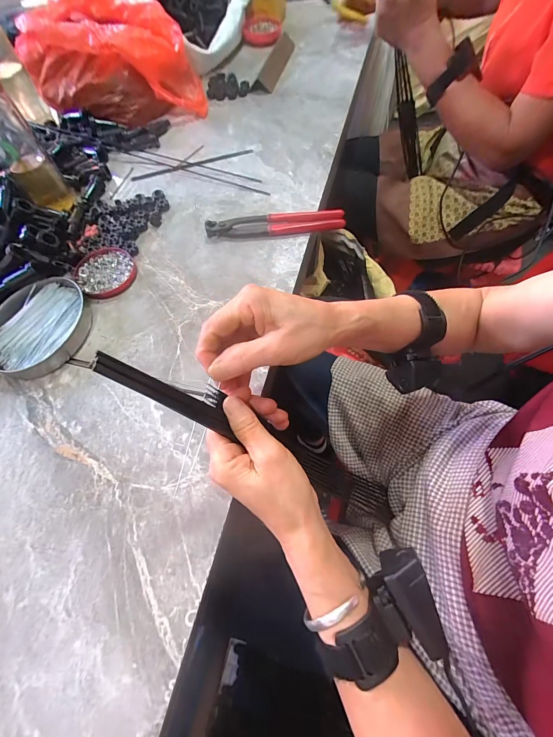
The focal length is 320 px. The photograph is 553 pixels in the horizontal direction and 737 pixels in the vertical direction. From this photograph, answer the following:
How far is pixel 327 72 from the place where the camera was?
2.057 ft

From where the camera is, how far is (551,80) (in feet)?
1.440

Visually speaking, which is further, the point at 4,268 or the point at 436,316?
the point at 4,268

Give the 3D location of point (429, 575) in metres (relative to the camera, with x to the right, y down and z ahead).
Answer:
(0.178, 0.242, 0.370)

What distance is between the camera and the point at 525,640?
10.23 inches

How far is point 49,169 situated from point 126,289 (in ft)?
0.742

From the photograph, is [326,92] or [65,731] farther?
[326,92]

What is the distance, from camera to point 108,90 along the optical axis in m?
0.563

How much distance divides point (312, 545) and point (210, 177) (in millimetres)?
555

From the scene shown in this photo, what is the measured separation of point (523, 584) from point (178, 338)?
40.2cm

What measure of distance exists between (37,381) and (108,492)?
170 mm

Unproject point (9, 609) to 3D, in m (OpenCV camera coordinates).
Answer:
(-0.233, 0.211, 0.276)

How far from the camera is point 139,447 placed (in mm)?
338

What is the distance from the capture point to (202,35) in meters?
0.685

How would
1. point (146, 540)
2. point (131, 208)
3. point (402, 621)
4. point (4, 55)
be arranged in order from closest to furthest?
point (402, 621)
point (146, 540)
point (131, 208)
point (4, 55)

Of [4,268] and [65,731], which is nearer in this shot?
[65,731]

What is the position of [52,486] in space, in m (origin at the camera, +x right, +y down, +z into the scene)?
(-0.228, 0.120, 0.322)

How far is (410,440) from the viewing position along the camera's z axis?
46.8 cm

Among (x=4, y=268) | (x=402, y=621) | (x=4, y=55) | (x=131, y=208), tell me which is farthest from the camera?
(x=4, y=55)

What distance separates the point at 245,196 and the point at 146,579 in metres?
0.521

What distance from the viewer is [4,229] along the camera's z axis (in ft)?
1.398

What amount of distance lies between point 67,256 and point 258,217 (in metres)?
0.272

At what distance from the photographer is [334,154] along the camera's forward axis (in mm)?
534
